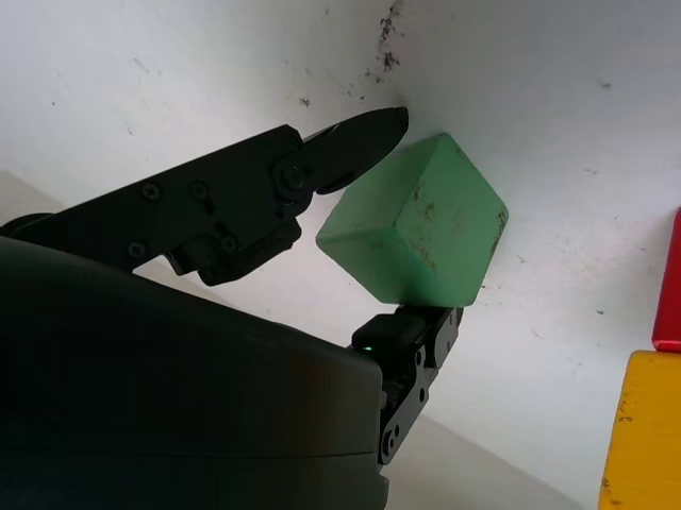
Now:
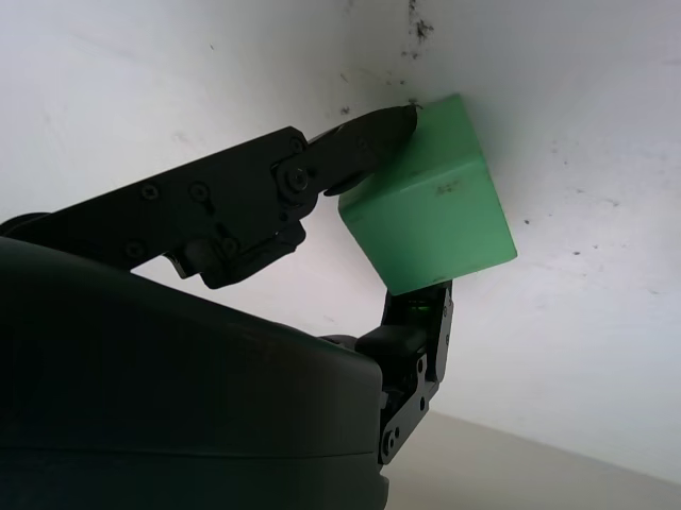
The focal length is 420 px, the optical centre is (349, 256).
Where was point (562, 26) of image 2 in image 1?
[511, 107]
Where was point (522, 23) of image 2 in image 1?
[478, 92]
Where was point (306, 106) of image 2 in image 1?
[269, 84]
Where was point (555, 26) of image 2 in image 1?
[505, 105]
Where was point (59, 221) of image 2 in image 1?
on the gripper
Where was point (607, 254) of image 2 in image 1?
[509, 295]
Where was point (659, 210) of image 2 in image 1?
[557, 277]
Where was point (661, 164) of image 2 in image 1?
[566, 243]
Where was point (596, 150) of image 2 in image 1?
[518, 214]
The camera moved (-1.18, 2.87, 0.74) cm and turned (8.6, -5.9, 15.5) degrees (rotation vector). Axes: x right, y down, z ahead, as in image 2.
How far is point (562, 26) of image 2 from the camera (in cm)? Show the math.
In image 1: (511, 107)
Lens distortion: small
Without the rotation = (511, 107) rotated by (-8.6, 5.9, -15.5) degrees = (515, 127)
Parallax in y = 127 - 26 = 101 px
Pixels from centre = 127 - 256 = -129 px
Depth = (focal length × move down - pixels from centre × move ahead) / parallax = (420 × 2.87 - (-129) × 0.74) / 101 = (1205.4 - (-95.46)) / 101 = 1300.86 / 101 = 12.9 cm
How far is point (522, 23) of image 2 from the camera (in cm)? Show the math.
In image 1: (478, 92)
Lens distortion: small
Without the rotation = (478, 92) rotated by (-8.6, 5.9, -15.5) degrees = (478, 124)
Parallax in y = 124 - 23 = 101 px
Pixels from centre = 124 - 256 = -132 px
Depth = (focal length × move down - pixels from centre × move ahead) / parallax = (420 × 2.87 - (-132) × 0.74) / 101 = (1205.4 - (-97.68)) / 101 = 1303.08 / 101 = 12.9 cm
